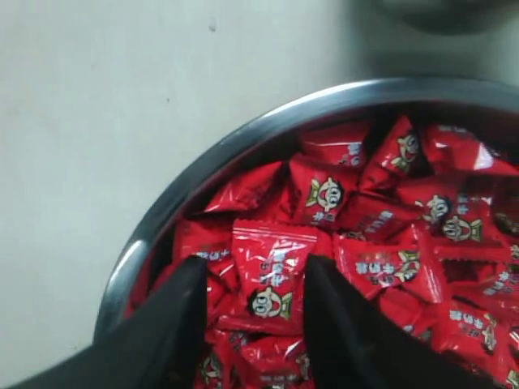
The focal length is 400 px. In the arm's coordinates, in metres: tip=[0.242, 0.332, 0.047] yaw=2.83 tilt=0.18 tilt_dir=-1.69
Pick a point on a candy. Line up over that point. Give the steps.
Candy: at (336, 145)
Going straight down, the gripper lands at: (258, 246)
Gap right in the image ≈ 0.029 m
Gap up in the image ≈ 0.038 m
Image right, in the arm's axes = (cos(yaw), sin(yaw)) = (cos(2.83), sin(2.83)) = (-0.952, 0.307)
Image up, in the arm's axes = (-sin(yaw), cos(yaw)) = (-0.307, -0.952)
Move = gap right × image right + gap up × image up = 0.029 × (-0.952, 0.307) + 0.038 × (-0.307, -0.952) = (-0.039, -0.027) m
Goal = tip + move = (0.242, 0.332) + (-0.039, -0.027) = (0.203, 0.305) m
Distance to move = √((-0.039)² + (-0.027)²) = 0.047 m
Lined up already (within 0.02 m)? 0.047 ≥ 0.02, so no
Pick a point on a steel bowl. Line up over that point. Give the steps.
Steel bowl: at (482, 105)
Going straight down, the gripper lands at: (258, 246)
Gap right in the image ≈ 0.074 m
Gap up in the image ≈ 0.053 m
Image right, in the arm's axes = (cos(yaw), sin(yaw)) = (cos(2.83), sin(2.83)) = (-0.952, 0.307)
Image up, in the arm's axes = (-sin(yaw), cos(yaw)) = (-0.307, -0.952)
Move = gap right × image right + gap up × image up = 0.074 × (-0.952, 0.307) + 0.053 × (-0.307, -0.952) = (-0.087, -0.028) m
Goal = tip + move = (0.242, 0.332) + (-0.087, -0.028) = (0.155, 0.304) m
Distance to move = √((-0.087)² + (-0.028)²) = 0.091 m
Lined up already (within 0.02 m)? 0.091 ≥ 0.02, so no
